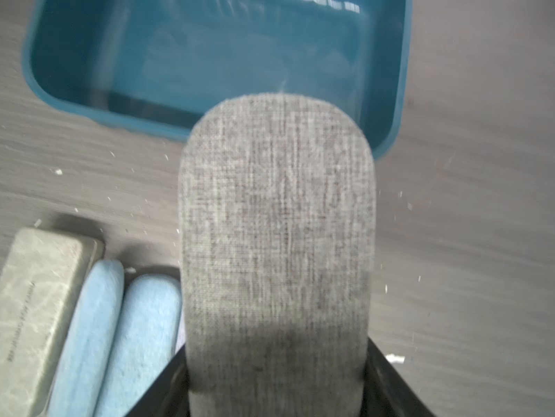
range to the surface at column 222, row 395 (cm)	6.6
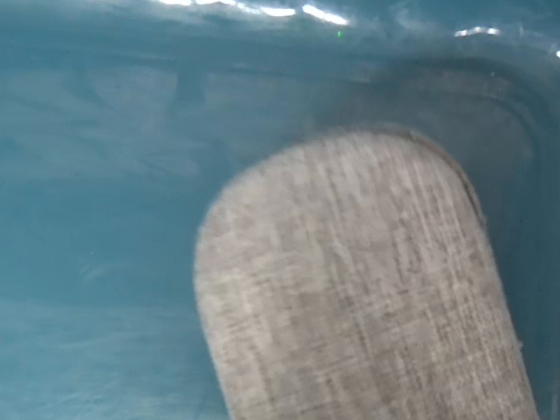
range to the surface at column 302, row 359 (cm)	8.2
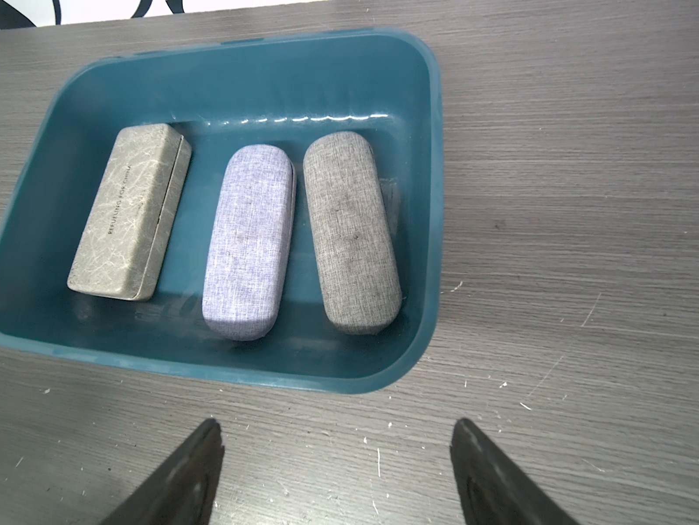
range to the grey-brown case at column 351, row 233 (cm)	21.2
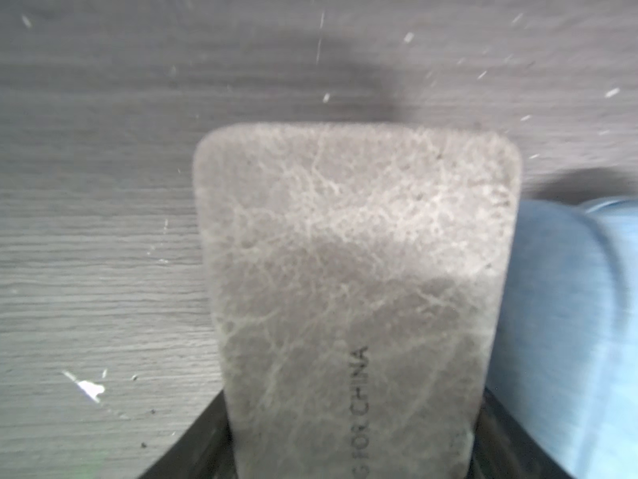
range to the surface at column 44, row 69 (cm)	10.3
